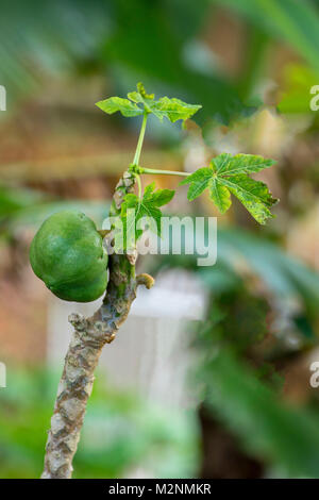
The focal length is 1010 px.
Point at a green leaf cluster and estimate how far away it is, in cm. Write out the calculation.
Position in the image: (149, 105)
Endpoints: (97, 102), (199, 109)
Apparent size = √((199 - 97)² + (109 - 102)²) = 102 px
True size ≈ 12.5 cm
Distance from the camera = focal length × true size / apparent size = 1010 × 12.5 / 102 = 123.8 cm
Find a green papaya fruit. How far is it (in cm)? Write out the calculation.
Position in the image: (70, 256)
Endpoints: (53, 214), (87, 301)
Apparent size = √((87 - 53)² + (301 - 214)²) = 93 px
True size ≈ 11.5 cm
Distance from the camera = focal length × true size / apparent size = 1010 × 11.5 / 93 = 124.9 cm
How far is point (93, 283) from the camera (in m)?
1.250
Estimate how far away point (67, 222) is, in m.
1.239
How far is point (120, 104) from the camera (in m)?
1.242
